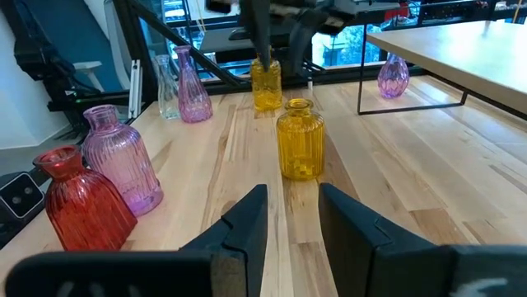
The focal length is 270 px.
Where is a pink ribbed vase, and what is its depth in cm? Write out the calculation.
Position in the image: (114, 151)
Endpoints: (88, 121), (161, 199)
Apparent size = √((161 − 88)² + (199 − 121)²) = 107 px
Physical size ≈ 12.2 cm
Distance = focal length × physical size ÷ apparent size = 270 × 12.2 ÷ 107 = 30.8 cm
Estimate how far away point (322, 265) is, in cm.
24.2
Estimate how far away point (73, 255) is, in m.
0.04
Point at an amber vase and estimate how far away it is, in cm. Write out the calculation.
Position in the image: (300, 123)
Endpoints: (300, 99), (300, 179)
Apparent size = 179 − 99 = 80 px
Physical size ≈ 10.2 cm
Distance = focal length × physical size ÷ apparent size = 270 × 10.2 ÷ 80 = 34.4 cm
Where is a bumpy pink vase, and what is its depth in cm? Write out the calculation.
Position in the image: (394, 74)
Endpoints: (380, 72), (407, 85)
Apparent size = √((407 − 380)² + (85 − 72)²) = 30 px
Physical size ≈ 6.0 cm
Distance = focal length × physical size ÷ apparent size = 270 × 6.0 ÷ 30 = 54.0 cm
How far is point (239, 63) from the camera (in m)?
1.02
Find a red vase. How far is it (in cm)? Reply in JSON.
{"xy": [94, 221], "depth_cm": 25.7}
